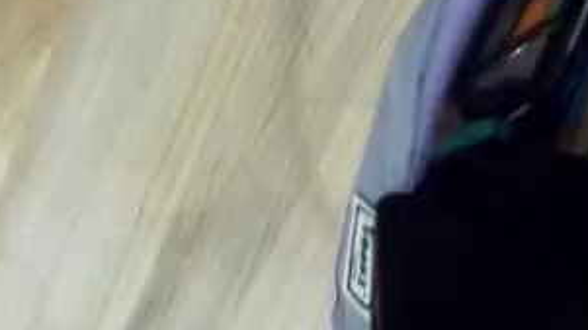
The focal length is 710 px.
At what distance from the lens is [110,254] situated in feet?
1.179

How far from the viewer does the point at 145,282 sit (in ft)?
1.165

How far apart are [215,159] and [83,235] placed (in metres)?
0.087

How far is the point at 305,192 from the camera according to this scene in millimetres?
310

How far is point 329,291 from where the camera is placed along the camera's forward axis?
1.040ft

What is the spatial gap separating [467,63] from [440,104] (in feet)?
0.043

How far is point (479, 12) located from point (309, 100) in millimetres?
131

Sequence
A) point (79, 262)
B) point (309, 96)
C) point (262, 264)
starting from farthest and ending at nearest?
point (79, 262)
point (262, 264)
point (309, 96)

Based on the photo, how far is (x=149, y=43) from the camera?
32.2 cm

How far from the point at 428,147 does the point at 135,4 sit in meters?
0.184

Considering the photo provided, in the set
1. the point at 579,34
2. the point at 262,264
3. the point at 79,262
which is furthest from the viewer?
the point at 79,262

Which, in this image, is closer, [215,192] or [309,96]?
[309,96]

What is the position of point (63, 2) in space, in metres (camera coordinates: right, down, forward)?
(-0.106, -0.075, 0.334)

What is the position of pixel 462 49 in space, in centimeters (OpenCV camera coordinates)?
(4.3, -2.9, 17.8)

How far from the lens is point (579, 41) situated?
0.589 ft

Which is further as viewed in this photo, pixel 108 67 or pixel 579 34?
pixel 108 67

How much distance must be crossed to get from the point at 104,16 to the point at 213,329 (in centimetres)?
15.3

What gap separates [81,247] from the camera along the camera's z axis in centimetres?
36.5

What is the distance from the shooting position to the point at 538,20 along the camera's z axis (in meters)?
0.183

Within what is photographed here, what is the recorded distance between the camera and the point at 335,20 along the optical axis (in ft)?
0.938

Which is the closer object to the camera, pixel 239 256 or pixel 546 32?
pixel 546 32

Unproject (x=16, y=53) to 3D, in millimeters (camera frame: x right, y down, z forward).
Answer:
(-132, -54, 351)
